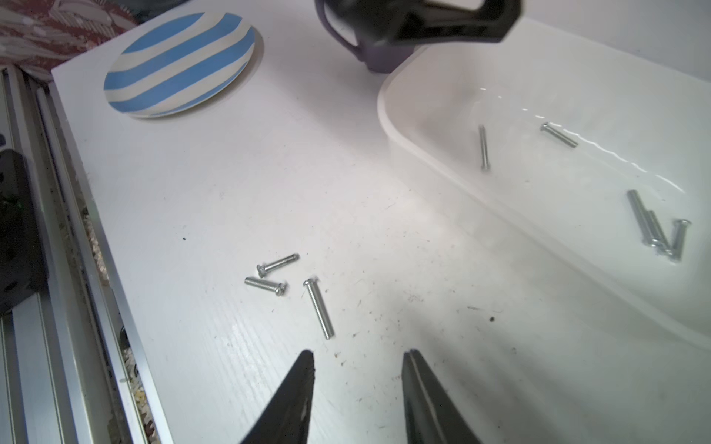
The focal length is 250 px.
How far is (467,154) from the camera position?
23.0cm

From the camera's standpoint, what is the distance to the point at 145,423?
17.5 centimetres

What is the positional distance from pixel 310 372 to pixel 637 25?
470mm

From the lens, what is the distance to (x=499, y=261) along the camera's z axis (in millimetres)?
190

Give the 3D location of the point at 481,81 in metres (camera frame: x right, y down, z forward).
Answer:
(0.126, -0.129, 0.249)

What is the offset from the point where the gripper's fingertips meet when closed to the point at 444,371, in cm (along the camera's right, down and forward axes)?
(5.8, 4.2, 6.9)

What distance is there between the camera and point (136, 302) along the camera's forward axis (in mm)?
207

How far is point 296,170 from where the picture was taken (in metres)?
0.25

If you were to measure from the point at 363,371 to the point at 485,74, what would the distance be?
0.27m

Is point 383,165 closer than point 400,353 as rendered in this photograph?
No

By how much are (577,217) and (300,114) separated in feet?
0.89

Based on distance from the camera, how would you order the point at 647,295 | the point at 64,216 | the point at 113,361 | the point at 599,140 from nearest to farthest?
1. the point at 647,295
2. the point at 113,361
3. the point at 599,140
4. the point at 64,216

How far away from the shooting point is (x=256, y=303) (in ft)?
0.64

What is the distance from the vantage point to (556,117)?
232 millimetres

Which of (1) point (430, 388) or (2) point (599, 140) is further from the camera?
(2) point (599, 140)

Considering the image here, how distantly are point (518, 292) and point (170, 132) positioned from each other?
0.38 meters

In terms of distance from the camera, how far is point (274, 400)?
7.1 centimetres

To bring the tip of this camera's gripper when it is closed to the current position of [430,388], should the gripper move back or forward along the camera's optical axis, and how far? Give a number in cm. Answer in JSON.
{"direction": "back", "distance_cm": 2.3}

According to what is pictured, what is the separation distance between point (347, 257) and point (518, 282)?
12.8cm

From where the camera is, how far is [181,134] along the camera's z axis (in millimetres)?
285

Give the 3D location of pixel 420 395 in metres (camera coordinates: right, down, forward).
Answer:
(0.019, 0.049, 0.074)

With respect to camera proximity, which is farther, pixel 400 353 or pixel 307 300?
pixel 307 300

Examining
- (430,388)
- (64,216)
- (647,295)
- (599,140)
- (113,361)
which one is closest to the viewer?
(430,388)

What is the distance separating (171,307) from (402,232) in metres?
0.20

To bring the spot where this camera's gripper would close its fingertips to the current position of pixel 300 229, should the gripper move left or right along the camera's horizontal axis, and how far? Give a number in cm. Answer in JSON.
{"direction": "left", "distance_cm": 4.9}

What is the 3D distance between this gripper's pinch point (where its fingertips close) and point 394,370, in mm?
88

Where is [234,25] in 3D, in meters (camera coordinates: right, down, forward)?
(-0.171, -0.256, 0.351)
